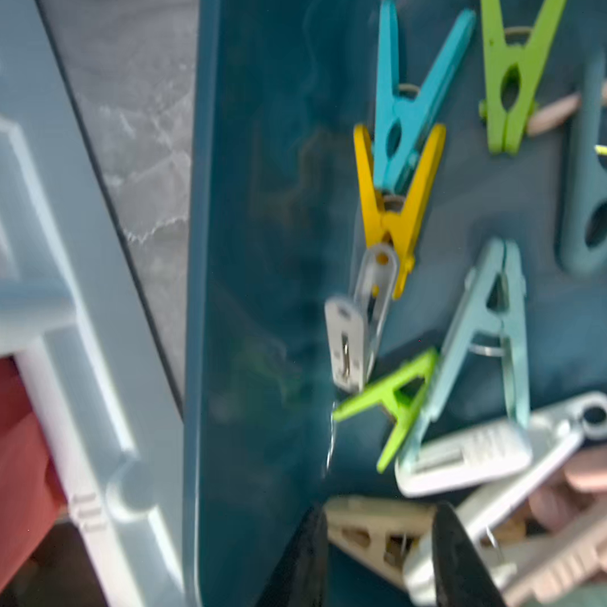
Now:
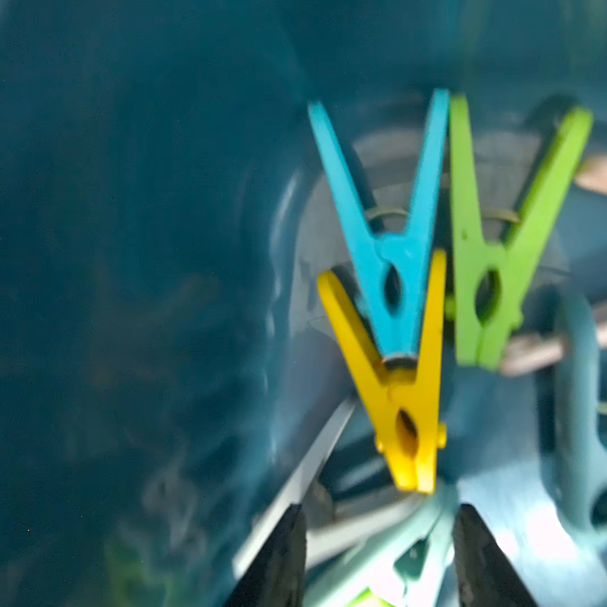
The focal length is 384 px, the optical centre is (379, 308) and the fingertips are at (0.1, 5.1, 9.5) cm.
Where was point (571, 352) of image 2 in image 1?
[583, 100]
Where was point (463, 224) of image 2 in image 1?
[490, 33]
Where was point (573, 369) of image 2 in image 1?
[584, 110]
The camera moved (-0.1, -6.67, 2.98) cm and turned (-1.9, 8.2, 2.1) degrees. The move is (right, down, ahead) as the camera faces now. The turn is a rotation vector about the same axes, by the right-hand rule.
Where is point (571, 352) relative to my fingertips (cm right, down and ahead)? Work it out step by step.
Match in image 1: (583, 100)
Lens distortion: small, but non-square pixels can throw off triangulation
Depth by eye ≈ 8.0 cm
Right of the camera = (x − centre x) × depth ÷ focal length = (571 − 379) × 8.0 ÷ 384 = 4.0 cm
Down from the camera = (y − centre y) × depth ÷ focal length = (352 − 308) × 8.0 ÷ 384 = 0.9 cm
From the fingertips = (right, down, depth) − fingertips = (4.0, 0.9, 8.0) − (0.1, 5.1, 9.5) = (3.9, -4.2, -1.5) cm
Between the fingers? no
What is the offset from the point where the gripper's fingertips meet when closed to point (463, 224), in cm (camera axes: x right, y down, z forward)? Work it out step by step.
Match in image 1: (490, 33)
Lens distortion: small, but non-square pixels can throw off triangulation
Depth by eye ≈ 8.4 cm
Right of the camera = (x − centre x) × depth ÷ focal length = (463 − 379) × 8.4 ÷ 384 = 1.8 cm
Down from the camera = (y − centre y) × depth ÷ focal length = (224 − 308) × 8.4 ÷ 384 = -1.8 cm
From the fingertips = (right, down, depth) − fingertips = (1.8, -1.8, 8.4) − (0.1, 5.1, 9.5) = (1.7, -6.9, -1.1) cm
Between the fingers? no
